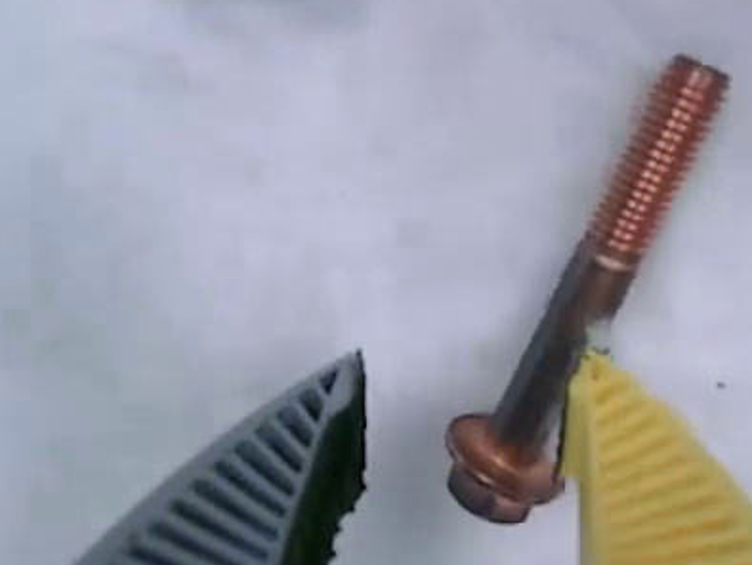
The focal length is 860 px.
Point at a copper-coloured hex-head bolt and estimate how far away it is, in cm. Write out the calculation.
Location: (506, 476)
Edge pixels: (480, 516), (668, 65)
Size in pixels = √((668 − 480)² + (516 − 65)²) = 489 px
True size ≈ 7.1 cm
Distance = focal length × true size ÷ size in pixels = 860 × 7.1 ÷ 489 = 12.5 cm
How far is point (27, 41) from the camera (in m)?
0.127
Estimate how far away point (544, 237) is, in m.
0.130
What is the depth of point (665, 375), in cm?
13.6
